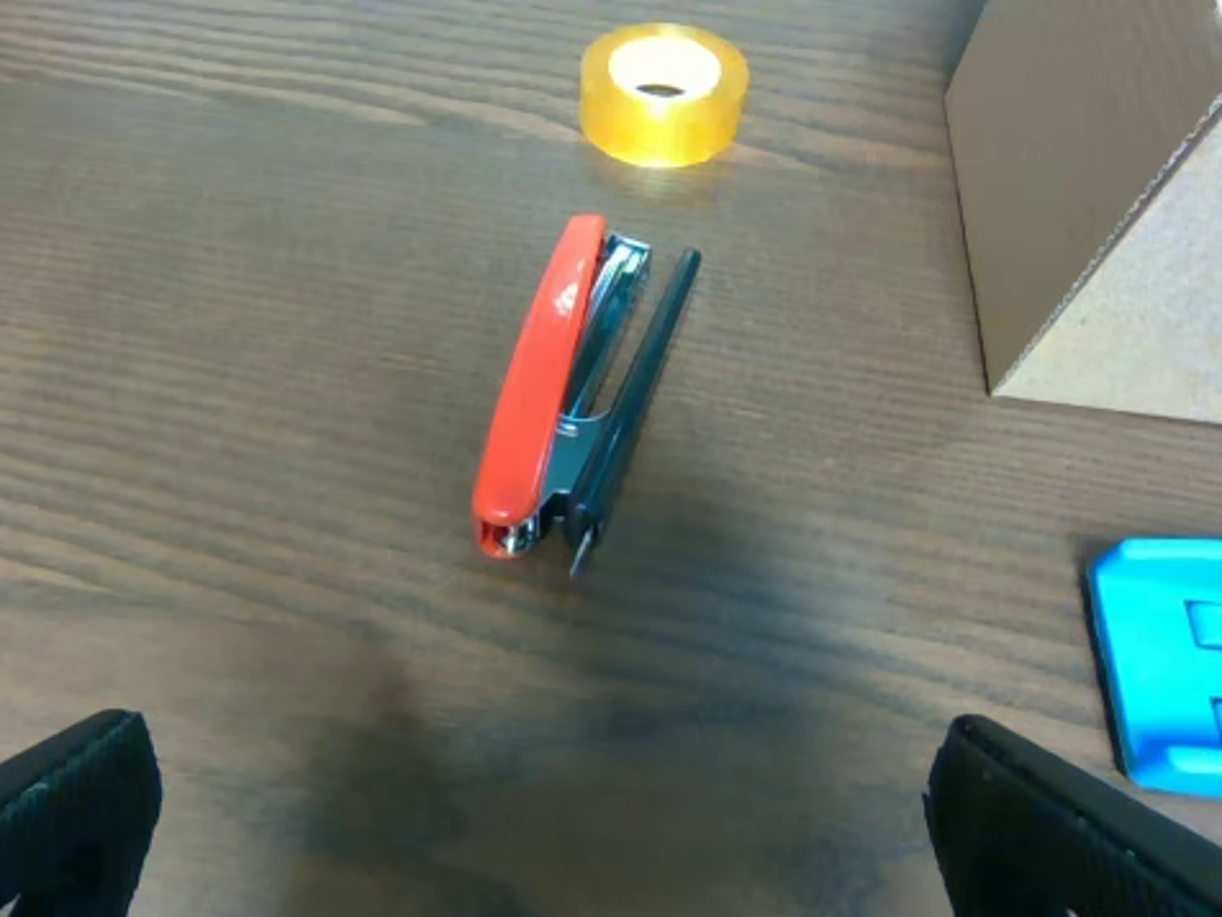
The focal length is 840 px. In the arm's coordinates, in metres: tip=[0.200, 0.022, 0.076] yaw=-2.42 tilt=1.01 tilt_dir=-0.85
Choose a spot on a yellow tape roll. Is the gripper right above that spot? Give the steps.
Yellow tape roll: at (666, 73)
Spot straight below the gripper: (530, 855)
Offset right in the image: about 0.043 m
Offset up in the image: about 0.240 m
Image right, in the arm's axes = (cos(yaw), sin(yaw)) = (cos(-2.42), sin(-2.42)) = (-0.751, -0.661)
Image up, in the arm's axes = (-sin(yaw), cos(yaw)) = (0.661, -0.751)
Move = offset right * image right + offset up * image up = 0.043 * (-0.751, -0.661) + 0.240 * (0.661, -0.751) = (0.126, -0.209) m
Goal = tip + move = (0.200, 0.022) + (0.126, -0.209) = (0.326, -0.187) m
Distance to move = sqrt(0.126^2 + (-0.209)^2) = 0.244 m
Lined up (within 0.02 m)? 0.244 >= 0.02, so no
